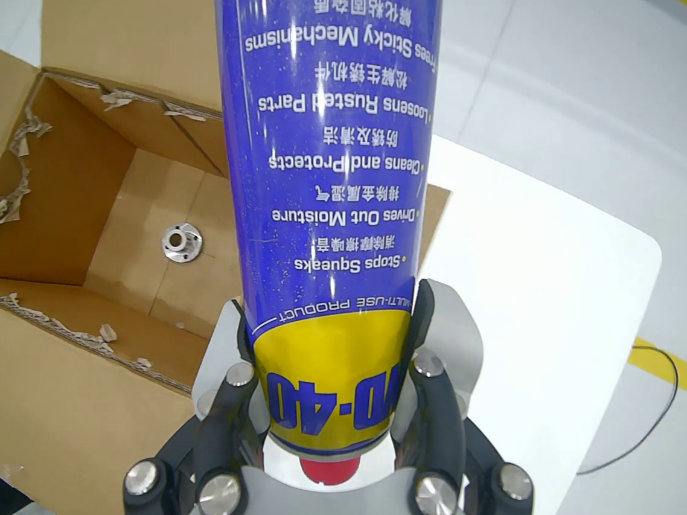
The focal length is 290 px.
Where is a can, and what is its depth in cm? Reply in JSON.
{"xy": [328, 57], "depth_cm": 6.1}
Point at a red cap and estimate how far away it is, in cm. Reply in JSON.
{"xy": [331, 473], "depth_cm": 10.9}
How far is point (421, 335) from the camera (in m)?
0.092
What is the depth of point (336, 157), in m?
0.069
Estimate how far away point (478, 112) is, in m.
1.009
